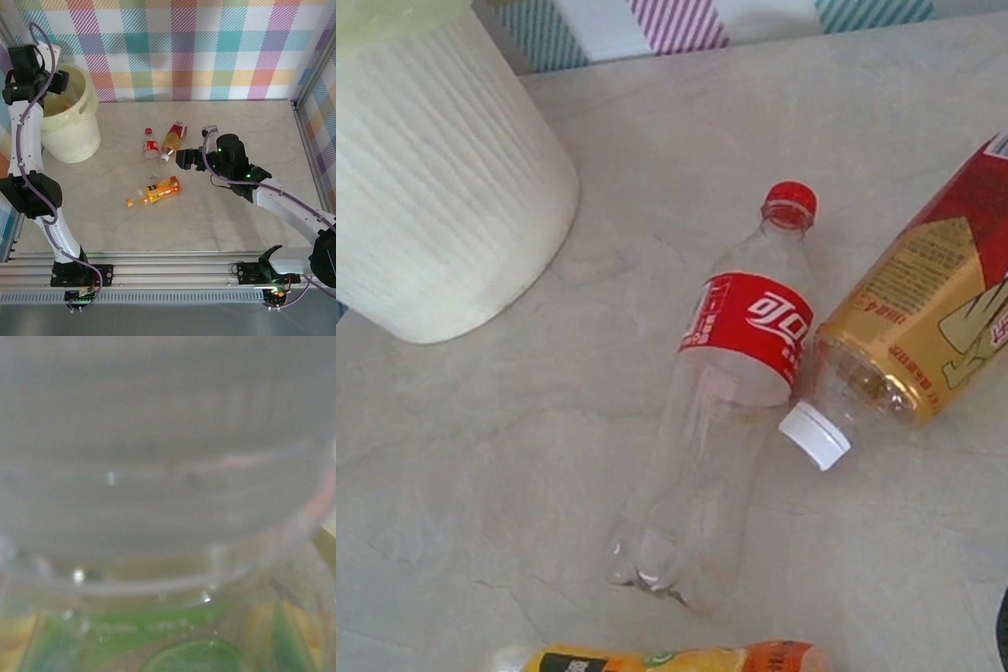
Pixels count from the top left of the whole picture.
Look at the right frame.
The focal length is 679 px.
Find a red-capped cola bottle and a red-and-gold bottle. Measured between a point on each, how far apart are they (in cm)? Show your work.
Red-capped cola bottle: pixel (731, 403), depth ≈ 32.6 cm
Red-and-gold bottle: pixel (973, 283), depth ≈ 28.5 cm
Gap in the image plane ≈ 11.1 cm
Depth gap = 32.6 − 28.5 = 4.1 cm
Total distance = √(gap in the image plane² + depth gap²) = √(11.1² + 4.1²) = 11.8 cm
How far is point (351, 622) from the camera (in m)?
0.433
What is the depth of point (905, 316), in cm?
28.8
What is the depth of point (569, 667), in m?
0.284
